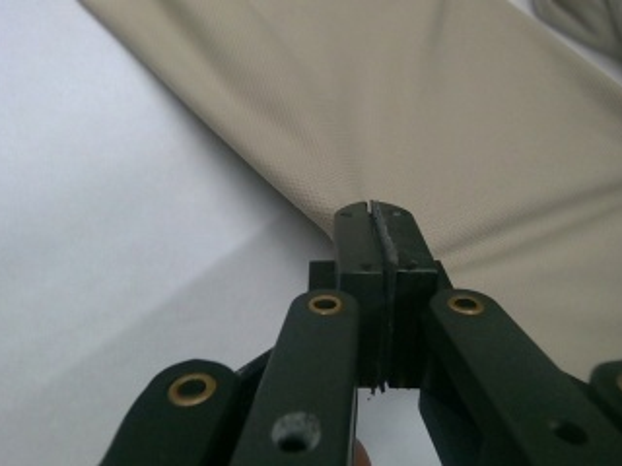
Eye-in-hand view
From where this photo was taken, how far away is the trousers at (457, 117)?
The depth is 0.183 meters.
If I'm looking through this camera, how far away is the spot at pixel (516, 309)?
0.140 meters or so.
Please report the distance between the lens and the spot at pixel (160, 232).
0.130 meters or so.
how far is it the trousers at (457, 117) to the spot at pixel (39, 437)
Approximately 0.181 meters.
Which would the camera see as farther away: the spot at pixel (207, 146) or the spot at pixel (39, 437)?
The spot at pixel (207, 146) is further away.
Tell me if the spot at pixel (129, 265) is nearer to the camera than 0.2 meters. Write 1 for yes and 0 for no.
1
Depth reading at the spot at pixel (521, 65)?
The camera is 0.207 meters from the spot at pixel (521, 65).
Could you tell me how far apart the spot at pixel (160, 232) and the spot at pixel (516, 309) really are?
roughly 0.118 meters
